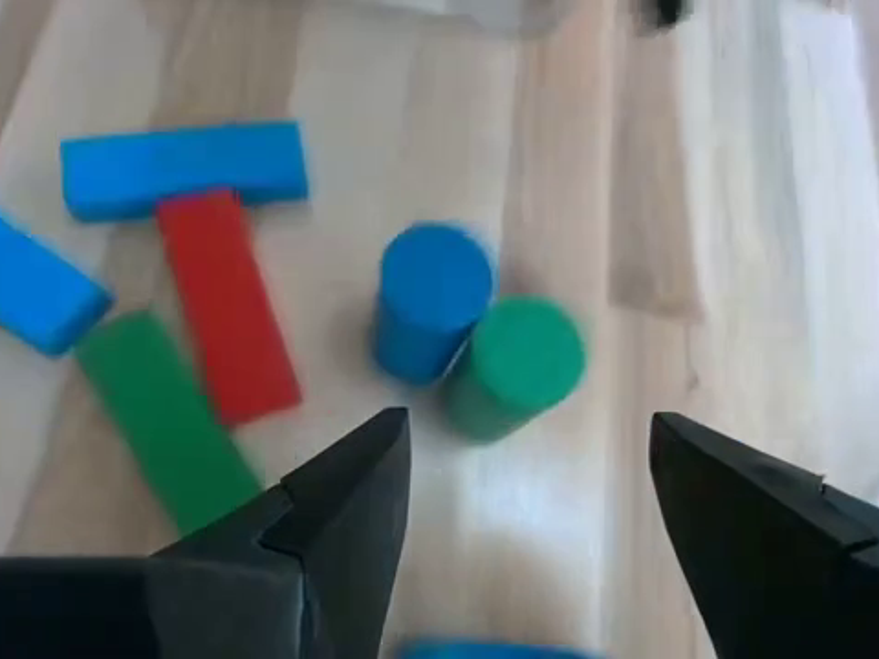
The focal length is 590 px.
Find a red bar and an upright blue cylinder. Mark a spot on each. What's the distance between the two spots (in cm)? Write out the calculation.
Red bar: at (227, 302), depth: about 18.4 cm
Upright blue cylinder: at (431, 302), depth: about 14.8 cm
Offset across the image: about 6.7 cm
Depth offset = 18.4 - 14.8 = 3.6 cm
Distance = sqrt(offset across the image^2 + depth offset^2) = sqrt(6.7^2 + 3.6^2) = 7.6 cm
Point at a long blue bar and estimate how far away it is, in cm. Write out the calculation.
Position in the image: (182, 167)
Edges: (63, 182), (304, 160)
Apparent size = sqrt((304 - 63)^2 + (182 - 160)^2) = 242 px
Actual size: about 7.5 cm
Depth = focal length * actual size / apparent size = 590 * 7.5 / 242 = 18.3 cm
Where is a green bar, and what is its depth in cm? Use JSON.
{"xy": [165, 425], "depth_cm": 17.0}
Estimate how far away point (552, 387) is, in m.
0.146
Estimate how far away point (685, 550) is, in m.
0.091
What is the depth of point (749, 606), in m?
0.073
